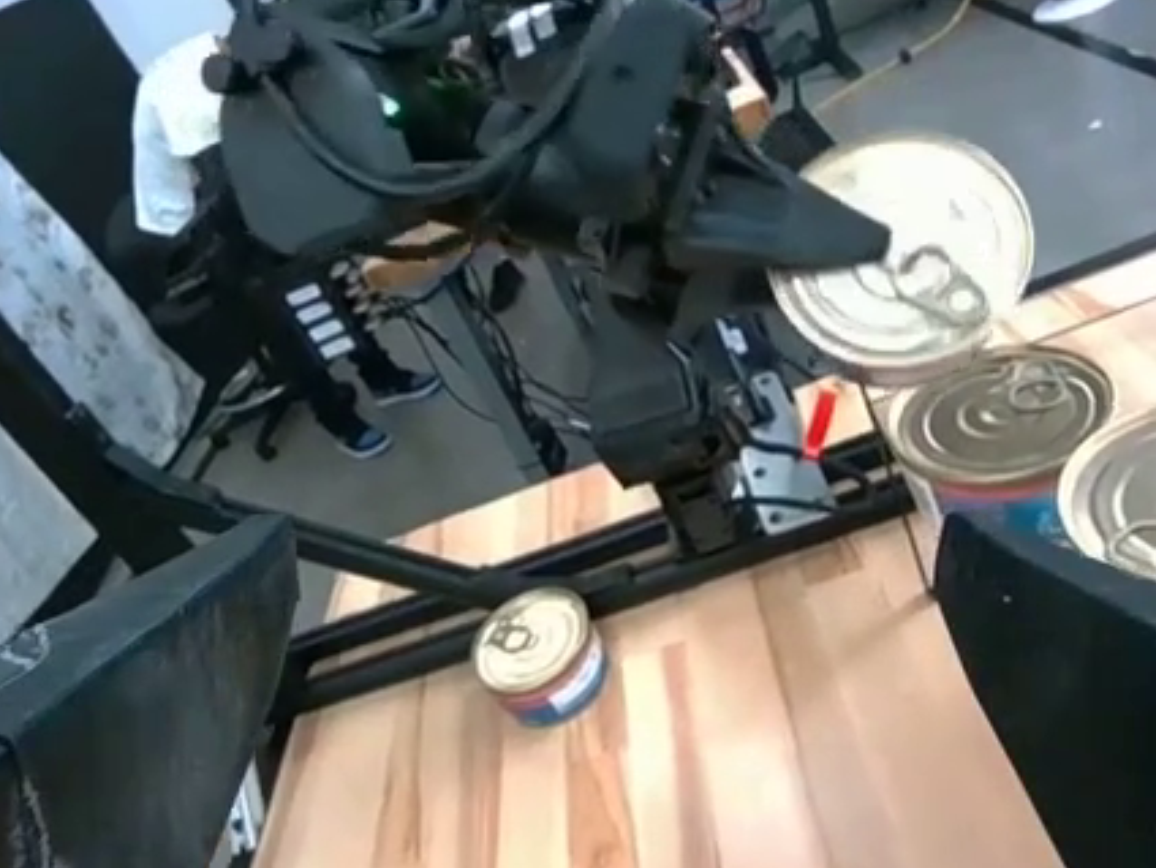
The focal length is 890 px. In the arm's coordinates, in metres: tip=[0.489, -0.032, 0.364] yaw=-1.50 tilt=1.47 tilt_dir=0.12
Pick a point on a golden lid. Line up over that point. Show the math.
Golden lid: at (918, 251)
Where the gripper would land: below the image
Gap right in the image ≈ 0.096 m
Gap up in the image ≈ 0.206 m
Image right, in the arm's axes = (cos(yaw), sin(yaw)) = (cos(-1.50), sin(-1.50)) = (0.071, -0.997)
Image up, in the arm's axes = (-sin(yaw), cos(yaw)) = (0.997, 0.071)
Move = gap right × image right + gap up × image up = 0.096 × (0.071, -0.997) + 0.206 × (0.997, 0.071) = (0.212, -0.081) m
Target = tip + move = (0.489, -0.032) + (0.212, -0.081) = (0.701, -0.113) m
Distance to move = √(0.212² + (-0.081)²) = 0.227 m
Lined up to begin with (within 0.02 m)? 0.227 ≥ 0.02, so no
